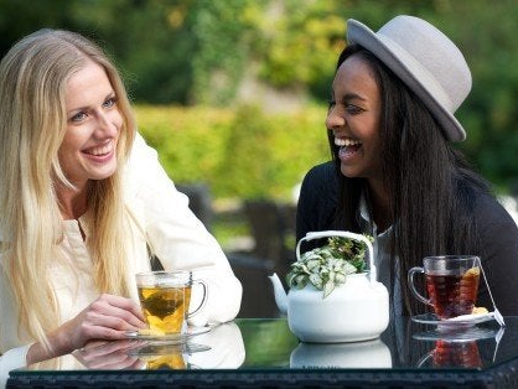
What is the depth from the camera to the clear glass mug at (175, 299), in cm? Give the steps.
Edges: (137, 292), (207, 292)
Actual size parallel to the image plane ≈ 11.7 cm
Apparent size = 207 − 137 = 70 px
Focal length ≈ 1650 px
Depth = focal length × actual size ÷ apparent size = 1650 × 11.7 ÷ 70 = 275.8 cm
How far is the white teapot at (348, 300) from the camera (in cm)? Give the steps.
Edges: (273, 289), (387, 289)
Actual size parallel to the image plane ≈ 18.3 cm
Apparent size = 387 − 273 = 114 px
Depth = focal length × actual size ÷ apparent size = 1650 × 18.3 ÷ 114 = 264.9 cm
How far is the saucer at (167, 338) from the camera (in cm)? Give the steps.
Edges: (127, 338), (213, 329)
Actual size parallel to the image plane ≈ 14.6 cm
Apparent size = √((213 − 127)² + (338 − 329)²) = 86 px
Depth = focal length × actual size ÷ apparent size = 1650 × 14.6 ÷ 86 = 280.1 cm
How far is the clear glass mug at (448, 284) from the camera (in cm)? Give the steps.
Edges: (407, 280), (479, 280)
Actual size parallel to the image plane ≈ 12.1 cm
Apparent size = 479 − 407 = 72 px
Depth = focal length × actual size ÷ apparent size = 1650 × 12.1 ÷ 72 = 277.3 cm
